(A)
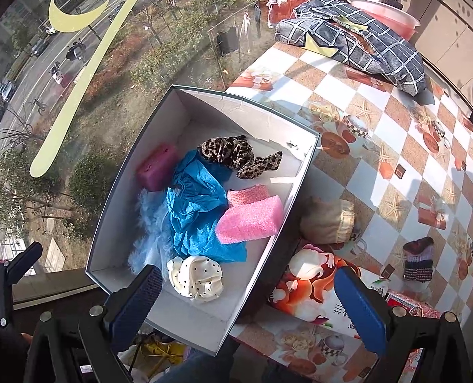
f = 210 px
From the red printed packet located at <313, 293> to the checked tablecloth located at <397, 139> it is 322 mm.
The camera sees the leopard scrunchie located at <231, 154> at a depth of 275 mm.
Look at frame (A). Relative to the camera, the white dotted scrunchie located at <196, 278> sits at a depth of 240 mm.
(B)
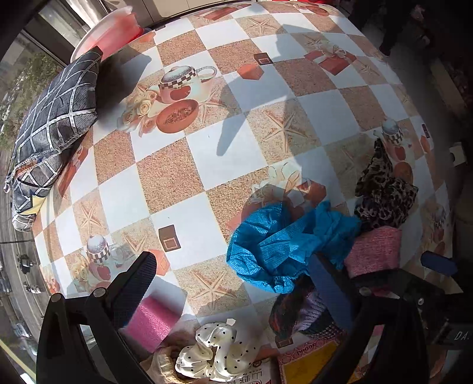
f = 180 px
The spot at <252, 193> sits 174 mm from the camera.
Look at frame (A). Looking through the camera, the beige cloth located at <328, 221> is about 248 mm away.
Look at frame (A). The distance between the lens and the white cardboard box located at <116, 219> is 253 mm.
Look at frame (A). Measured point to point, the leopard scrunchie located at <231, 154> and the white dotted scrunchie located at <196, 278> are 168 mm apart.
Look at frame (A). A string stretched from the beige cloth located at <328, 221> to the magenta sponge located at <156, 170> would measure 238 mm.
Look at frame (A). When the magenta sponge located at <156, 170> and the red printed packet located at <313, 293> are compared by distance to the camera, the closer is the red printed packet.
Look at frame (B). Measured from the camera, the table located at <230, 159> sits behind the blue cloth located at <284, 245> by 37 mm.
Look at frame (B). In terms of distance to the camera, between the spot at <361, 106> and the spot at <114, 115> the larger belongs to the spot at <114, 115>.
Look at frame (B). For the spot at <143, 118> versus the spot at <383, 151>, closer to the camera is the spot at <383, 151>.
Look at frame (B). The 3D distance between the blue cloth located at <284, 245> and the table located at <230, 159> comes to 96 mm.
